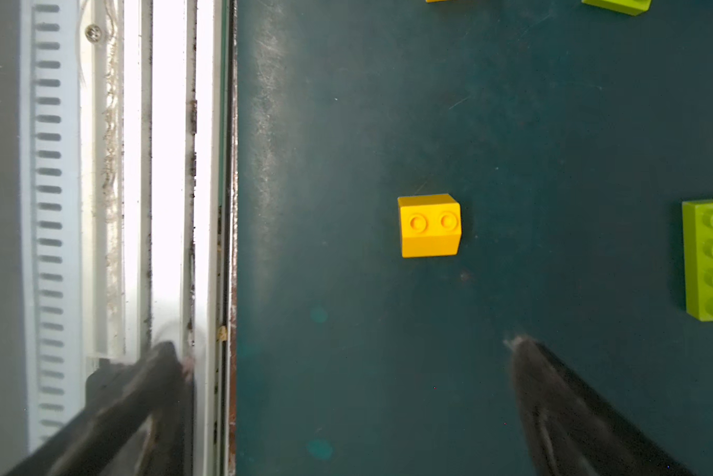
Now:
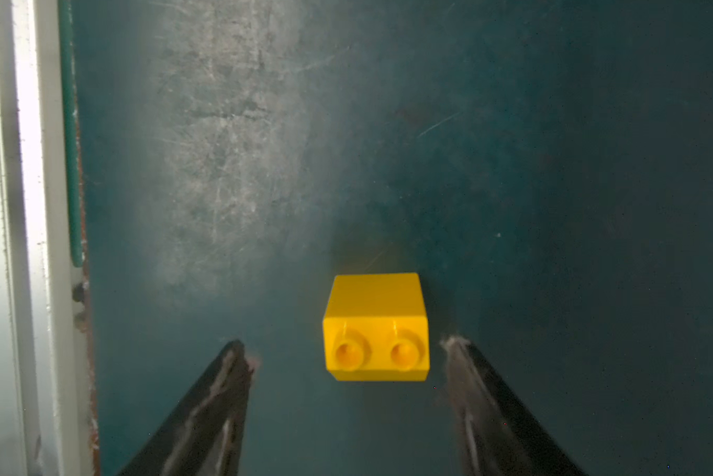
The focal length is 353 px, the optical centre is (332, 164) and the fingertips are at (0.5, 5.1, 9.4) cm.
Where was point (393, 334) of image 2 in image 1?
[441, 212]
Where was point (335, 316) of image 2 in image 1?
[408, 206]
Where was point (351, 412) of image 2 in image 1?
[408, 283]
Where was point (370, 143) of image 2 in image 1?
[419, 114]
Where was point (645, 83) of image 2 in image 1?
[577, 76]
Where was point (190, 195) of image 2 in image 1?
[306, 148]
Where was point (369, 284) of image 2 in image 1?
[420, 200]
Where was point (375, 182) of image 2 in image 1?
[421, 138]
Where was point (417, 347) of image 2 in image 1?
[455, 213]
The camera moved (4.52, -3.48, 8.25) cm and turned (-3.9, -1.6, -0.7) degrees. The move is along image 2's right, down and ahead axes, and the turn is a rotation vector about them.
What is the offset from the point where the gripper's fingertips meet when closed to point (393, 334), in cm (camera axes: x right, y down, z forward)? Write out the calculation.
Match in image 1: (441, 212)
Lens distortion: small
Corrected for the turn = (441, 212) rotated by (3.9, 1.6, 0.7) degrees = (451, 189)
Shift in y = 189 - 334 = -145 px
Pixels from centre = 189 - 164 = 25 px
Depth = (focal length × move down - pixels from centre × move ahead) / shift = (353 × (-3.48) - 25 × 8.25) / (-145) = (-1228.44 - 206.25) / (-145) = -1434.69 / (-145) = 9.9 cm
Right of the camera ≈ 1.7 cm
Down from the camera ≈ 4.5 cm
From the fingertips = (right, down, depth) - fingertips = (1.7, 4.5, 9.9) - (0.5, 5.1, 9.4) = (1.2, -0.6, 0.5) cm
Is that point where the fingertips would close? maybe
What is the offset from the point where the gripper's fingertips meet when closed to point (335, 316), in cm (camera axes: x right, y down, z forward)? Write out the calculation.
Match in image 1: (408, 206)
Lens distortion: small
Corrected for the turn = (408, 206) rotated by (3.9, 1.6, 0.7) degrees = (418, 183)
Shift in y = 183 - 316 = -133 px
Pixels from centre = 183 - 164 = 19 px
Depth = (focal length × move down - pixels from centre × move ahead) / shift = (353 × (-3.48) - 19 × 8.25) / (-133) = (-1228.44 - 156.75) / (-133) = -1385.19 / (-133) = 10.4 cm
Right of the camera ≈ 0.1 cm
Down from the camera ≈ 4.2 cm
From the fingertips = (right, down, depth) - fingertips = (0.1, 4.2, 10.4) - (0.5, 5.1, 9.4) = (-0.4, -0.9, 1.0) cm
Is that point where the fingertips would close? maybe
